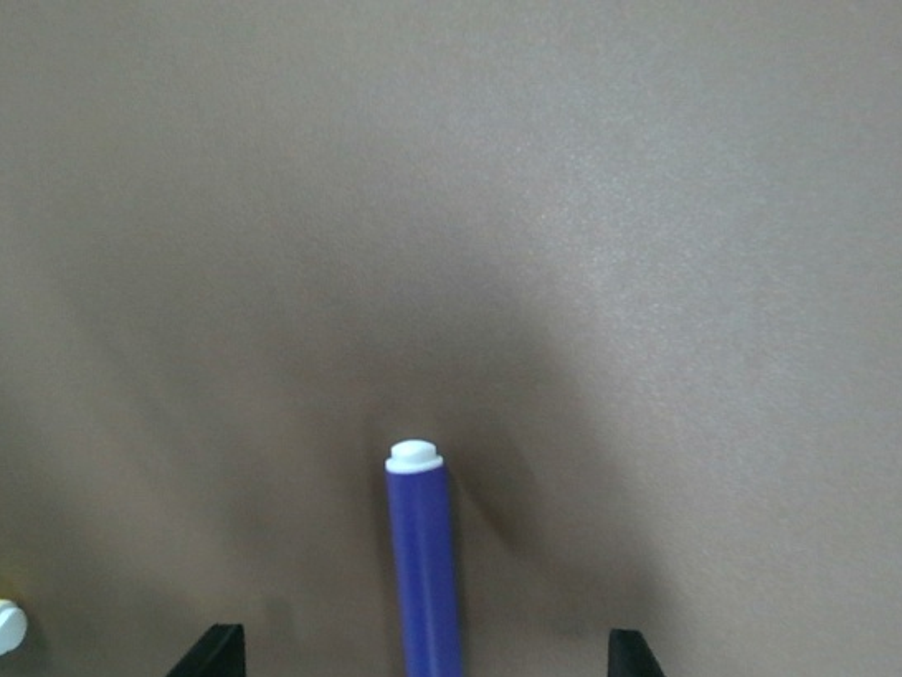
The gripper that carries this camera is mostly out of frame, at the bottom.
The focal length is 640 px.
(1) distance left right from fingers to the purple pen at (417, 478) (inches)?
Solution: left: 0.1
(2) What's the camera depth reading for the purple pen (inches)?
Solution: 6.4
